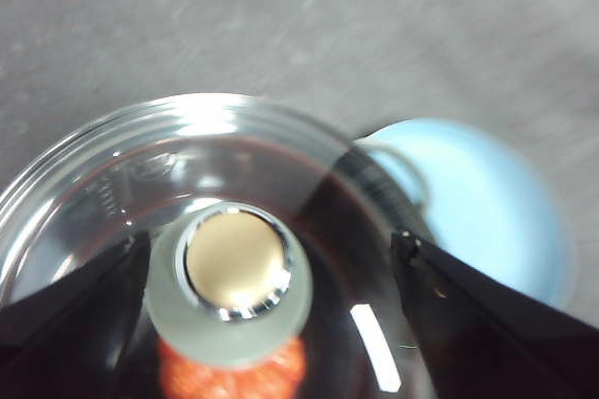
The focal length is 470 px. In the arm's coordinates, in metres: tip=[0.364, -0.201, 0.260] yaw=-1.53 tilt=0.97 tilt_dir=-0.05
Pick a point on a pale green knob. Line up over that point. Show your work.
Pale green knob: pixel (231, 279)
Spot straight below the gripper: (252, 305)
Gap right in the picture ≈ -0.009 m
Gap up in the picture ≈ 0.008 m
Picture right, in the arm's axes = (cos(yaw), sin(yaw)) = (cos(-1.53), sin(-1.53)) = (0.041, -0.999)
Picture up, in the arm's axes = (-sin(yaw), cos(yaw)) = (0.999, 0.041)
Move = gap right × picture right + gap up × picture up = -0.009 × (0.041, -0.999) + 0.008 × (0.999, 0.041) = (0.008, 0.009) m
Target = tip + move = (0.364, -0.201) + (0.008, 0.009) = (0.372, -0.192) m
Distance to move = √(0.008² + 0.009²) = 0.012 m
Lined up to begin with (within 0.02 m)? 0.012 < 0.02, so yes
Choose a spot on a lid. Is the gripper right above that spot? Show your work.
Lid: pixel (128, 191)
Spot straight below the gripper: (252, 305)
Gap right in the picture ≈ -0.067 m
Gap up in the picture ≈ 0.080 m
Picture right, in the arm's axes = (cos(yaw), sin(yaw)) = (cos(-1.53), sin(-1.53)) = (0.041, -0.999)
Picture up, in the arm's axes = (-sin(yaw), cos(yaw)) = (0.999, 0.041)
Move = gap right × picture right + gap up × picture up = -0.067 × (0.041, -0.999) + 0.080 × (0.999, 0.041) = (0.077, 0.070) m
Target = tip + move = (0.364, -0.201) + (0.077, 0.070) = (0.441, -0.131) m
Distance to move = √(0.077² + 0.070²) = 0.104 m
Lined up (within 0.02 m)? 0.104 ≥ 0.02, so no
